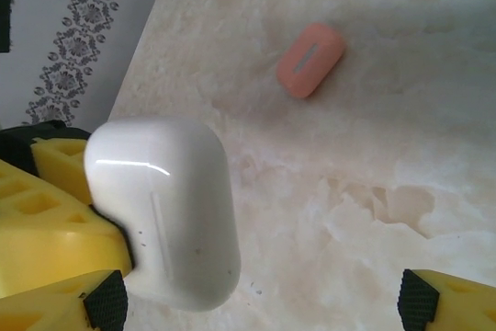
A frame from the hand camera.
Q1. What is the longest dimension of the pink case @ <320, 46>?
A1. About 0.06 m.

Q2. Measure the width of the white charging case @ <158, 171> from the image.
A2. About 0.03 m.

